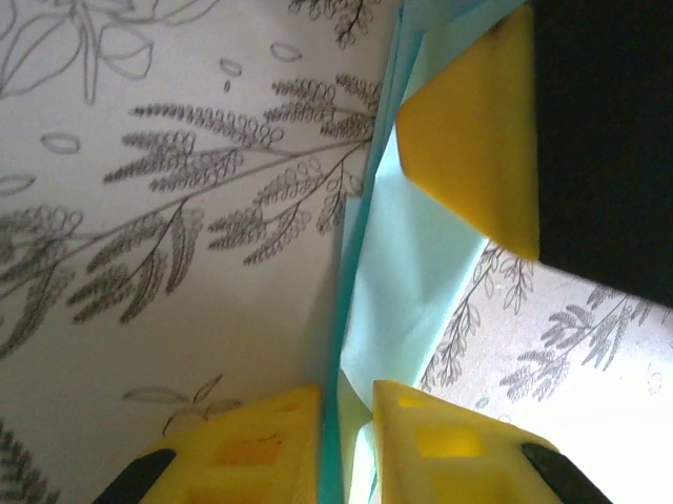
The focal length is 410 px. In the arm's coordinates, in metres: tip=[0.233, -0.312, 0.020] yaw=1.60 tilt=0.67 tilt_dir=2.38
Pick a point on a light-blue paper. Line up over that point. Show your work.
Light-blue paper: at (410, 256)
Spot straight below the gripper: (338, 396)
Offset right in the image: about 0.020 m
Offset up in the image: about 0.032 m
Image right, in the arm's axes = (cos(yaw), sin(yaw)) = (cos(1.60), sin(1.60)) = (-0.029, 1.000)
Image up, in the arm's axes = (-sin(yaw), cos(yaw)) = (-1.000, -0.029)
Move = offset right * image right + offset up * image up = 0.020 * (-0.029, 1.000) + 0.032 * (-1.000, -0.029) = (-0.033, 0.019) m
Goal = tip + move = (0.233, -0.312) + (-0.033, 0.019) = (0.200, -0.293) m
Distance to move = sqrt((-0.033)^2 + 0.019^2) = 0.038 m
Lined up already (within 0.02 m)? 0.038 >= 0.02, so no
